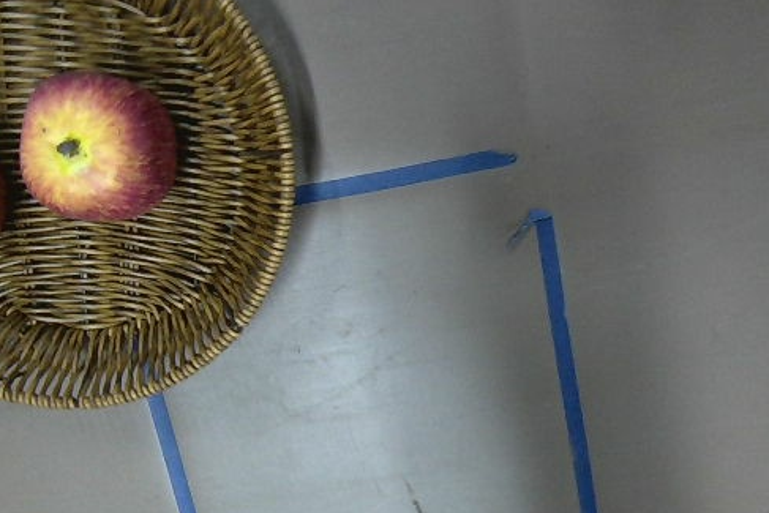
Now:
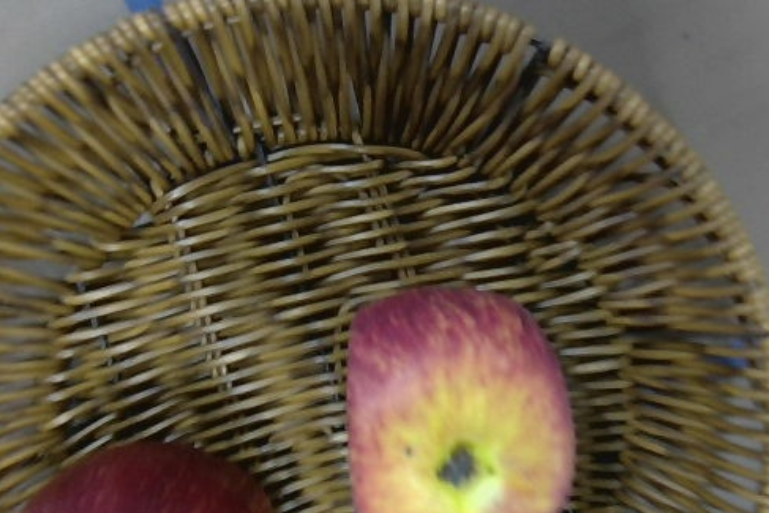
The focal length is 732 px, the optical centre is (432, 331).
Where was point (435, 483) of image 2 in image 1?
[53, 151]
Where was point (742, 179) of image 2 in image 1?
[333, 81]
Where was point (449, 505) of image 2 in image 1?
[58, 165]
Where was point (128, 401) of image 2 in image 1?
out of view
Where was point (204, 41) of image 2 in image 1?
out of view
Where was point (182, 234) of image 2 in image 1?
[1, 22]
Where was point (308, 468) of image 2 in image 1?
hidden
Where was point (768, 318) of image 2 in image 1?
[284, 139]
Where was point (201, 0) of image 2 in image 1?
out of view
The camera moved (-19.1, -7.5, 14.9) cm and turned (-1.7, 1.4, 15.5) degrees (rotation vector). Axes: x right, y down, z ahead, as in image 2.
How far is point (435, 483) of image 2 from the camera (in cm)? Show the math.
Match in image 1: (53, 151)
Lens distortion: small
Corrected for the turn = (53, 151) rotated by (1.7, -1.4, -15.5) degrees = (-10, 238)
Shift in x = -10 - 435 = -445 px
Pixels from centre = -10 - 432 = -442 px
Depth = (focal length × move right - pixels from centre × move ahead) / shift = (732 × (-19.1) - (-442) × 14.9) / (-445) = (-13981.2 - (-6585.8)) / (-445) = -7395.4 / (-445) = 16.6 cm
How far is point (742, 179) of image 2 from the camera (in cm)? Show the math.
Match in image 1: (333, 81)
Lens distortion: small
Corrected for the turn = (333, 81) rotated by (1.7, -1.4, -15.5) degrees = (247, 94)
Shift in x = 247 - 742 = -495 px
Pixels from centre = 247 - 432 = -185 px
Depth = (focal length × move right - pixels from centre × move ahead) / shift = (732 × (-19.1) - (-185) × 14.9) / (-495) = (-13981.2 - (-2756.5)) / (-495) = -11224.7 / (-495) = 22.7 cm
